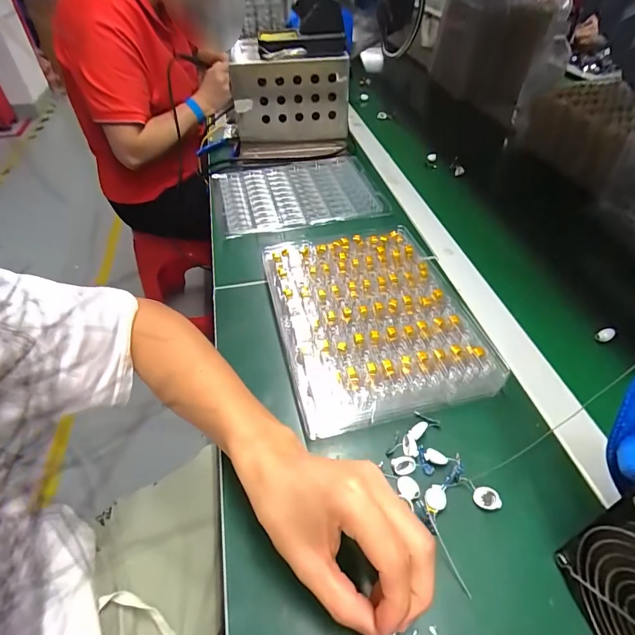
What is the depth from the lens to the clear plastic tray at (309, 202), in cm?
65.7
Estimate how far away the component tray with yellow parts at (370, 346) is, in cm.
45.6
